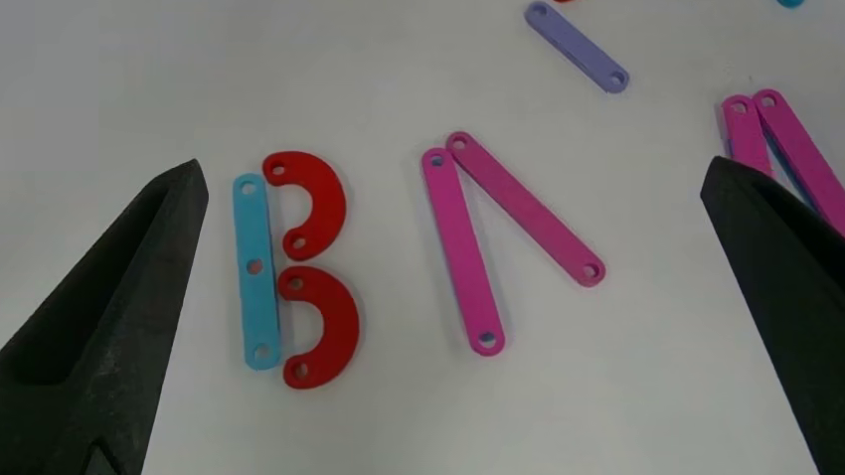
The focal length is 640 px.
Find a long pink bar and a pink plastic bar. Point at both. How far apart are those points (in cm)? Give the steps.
Long pink bar: at (741, 117), depth ≈ 40.1 cm
Pink plastic bar: at (533, 217), depth ≈ 38.8 cm
Difference across the image ≈ 14.8 cm
Depth difference = 40.1 - 38.8 = 1.3 cm
Distance = sqrt(difference across the image^2 + depth difference^2) = sqrt(14.8^2 + 1.3^2) = 14.9 cm
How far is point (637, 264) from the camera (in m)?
0.380
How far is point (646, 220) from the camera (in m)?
0.389
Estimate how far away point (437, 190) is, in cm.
39.3
